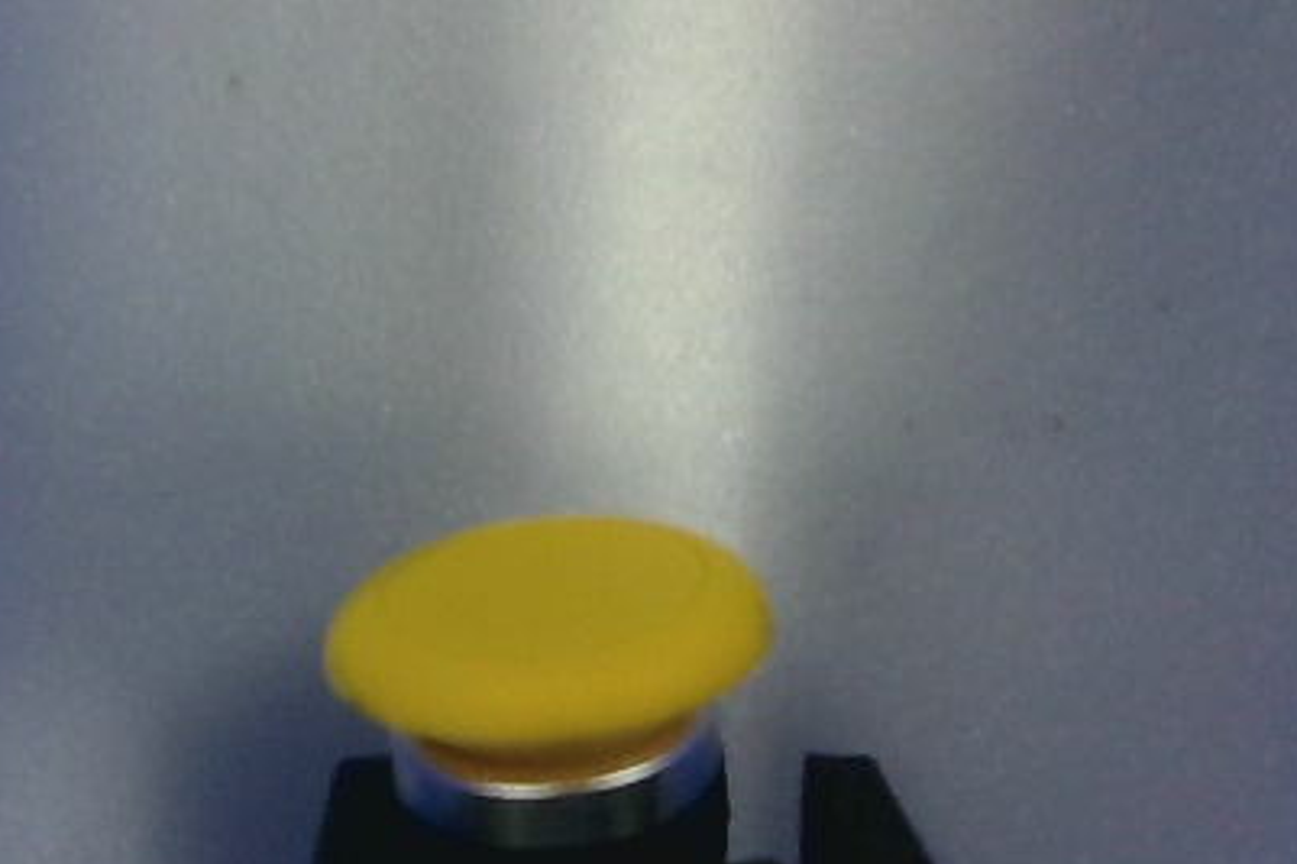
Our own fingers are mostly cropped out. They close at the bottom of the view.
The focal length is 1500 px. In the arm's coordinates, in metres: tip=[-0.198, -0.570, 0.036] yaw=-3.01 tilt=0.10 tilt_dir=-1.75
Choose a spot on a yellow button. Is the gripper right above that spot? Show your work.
Yellow button: at (541, 639)
Going straight down, the gripper lands at: (605, 849)
Offset right in the picture ≈ -0.007 m
Offset up in the picture ≈ 0.028 m
Picture right, in the arm's axes = (cos(yaw), sin(yaw)) = (cos(-3.01), sin(-3.01)) = (-0.991, -0.131)
Picture up, in the arm's axes = (-sin(yaw), cos(yaw)) = (0.131, -0.991)
Move = offset right · picture right + offset up · picture up = -0.007 · (-0.991, -0.131) + 0.028 · (0.131, -0.991) = (0.011, -0.027) m
New position = tip + move = (-0.198, -0.570) + (0.011, -0.027) = (-0.187, -0.597) m
Length of the move = √(0.011² + (-0.027)²) = 0.029 m
Lined up (within 0.02 m)? 0.029 ≥ 0.02, so no
